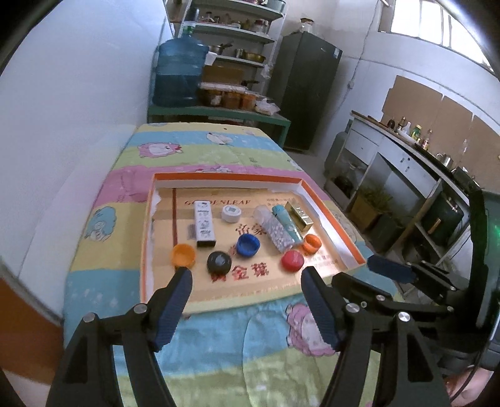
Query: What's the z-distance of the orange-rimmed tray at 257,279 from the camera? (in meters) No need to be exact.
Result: Approx. 0.23 m
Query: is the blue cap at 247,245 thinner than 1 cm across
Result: No
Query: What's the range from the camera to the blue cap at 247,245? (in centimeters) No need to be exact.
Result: Approx. 26 cm
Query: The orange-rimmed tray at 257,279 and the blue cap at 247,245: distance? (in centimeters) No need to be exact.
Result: Approx. 5 cm
